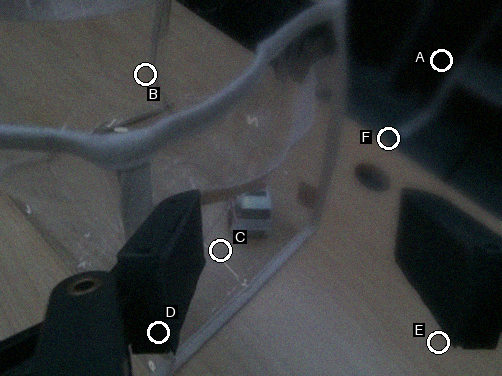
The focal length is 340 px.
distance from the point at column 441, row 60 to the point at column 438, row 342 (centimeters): 200
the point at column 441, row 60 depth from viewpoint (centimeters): 185
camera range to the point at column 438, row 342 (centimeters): 29
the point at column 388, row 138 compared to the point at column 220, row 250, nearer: point at column 220, row 250
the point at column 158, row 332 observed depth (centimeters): 7
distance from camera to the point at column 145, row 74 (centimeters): 48
